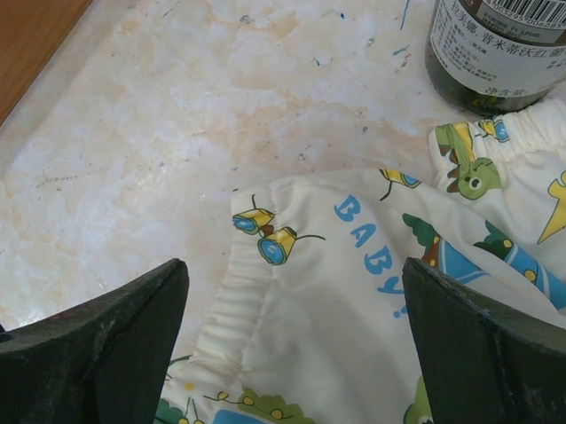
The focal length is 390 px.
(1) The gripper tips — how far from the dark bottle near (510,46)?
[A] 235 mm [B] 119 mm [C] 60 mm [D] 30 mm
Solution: [B] 119 mm
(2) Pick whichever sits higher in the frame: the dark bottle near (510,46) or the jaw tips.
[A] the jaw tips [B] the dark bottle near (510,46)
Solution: [B] the dark bottle near (510,46)
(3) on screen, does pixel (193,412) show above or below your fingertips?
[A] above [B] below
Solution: [B] below
